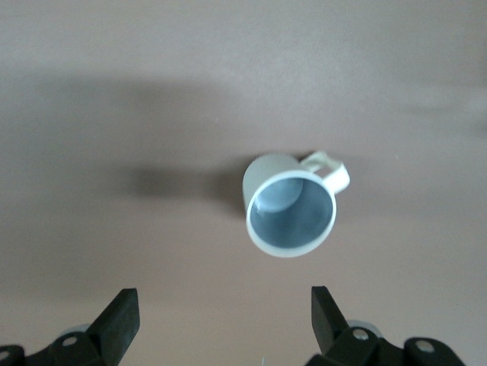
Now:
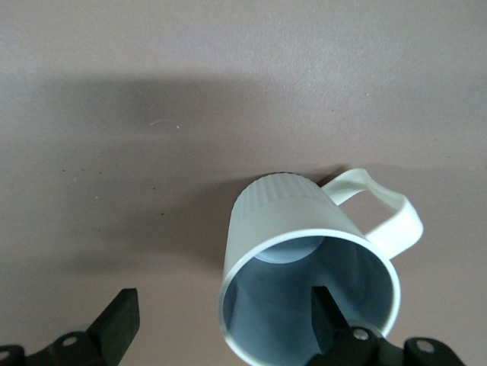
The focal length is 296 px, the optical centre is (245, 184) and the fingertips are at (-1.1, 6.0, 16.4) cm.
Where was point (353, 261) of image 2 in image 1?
[314, 198]
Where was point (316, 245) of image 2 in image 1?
[297, 196]
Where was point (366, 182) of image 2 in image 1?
[325, 160]
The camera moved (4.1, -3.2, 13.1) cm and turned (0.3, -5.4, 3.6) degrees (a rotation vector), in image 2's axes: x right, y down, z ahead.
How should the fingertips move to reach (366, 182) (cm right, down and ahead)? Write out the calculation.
Same point in image 1: (325, 160)
Lens distortion: small
Without the rotation = (325, 160) rotated by (-0.3, 5.4, -3.6) degrees = (354, 155)
Parallax in y = 155 - 182 = -27 px
Pixels from centre = 155 - 184 = -29 px
Depth = (focal length × move down - pixels from centre × move ahead) / parallax = (296 × (-3.2) - (-29) × 13.1) / (-27) = (-947.2 - (-379.9)) / (-27) = -567.3 / (-27) = 21.0 cm
Right of the camera = (x - centre x) × depth / focal length = (366 - 245) × 21.0 / 296 = 8.6 cm
Down from the camera = (y - centre y) × depth / focal length = (182 - 184) × 21.0 / 296 = -0.1 cm
From the fingertips = (right, down, depth) - fingertips = (8.6, -0.1, 21.0) - (-1.1, 6.0, 16.4) = (9.7, -6.1, 4.6) cm
Between the fingers? no
